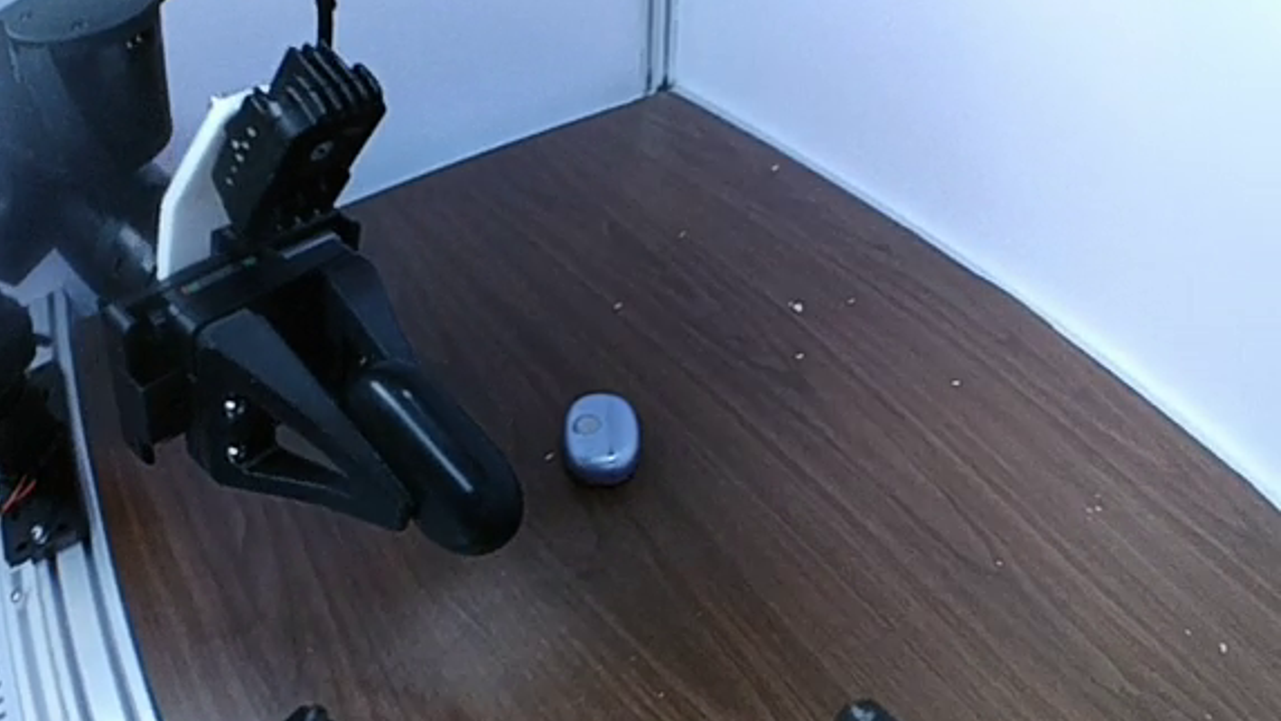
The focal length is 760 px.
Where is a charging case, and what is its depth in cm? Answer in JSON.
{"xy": [603, 439], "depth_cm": 46.2}
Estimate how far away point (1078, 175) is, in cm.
51.9
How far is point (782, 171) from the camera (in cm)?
73.5
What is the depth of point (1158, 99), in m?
0.431
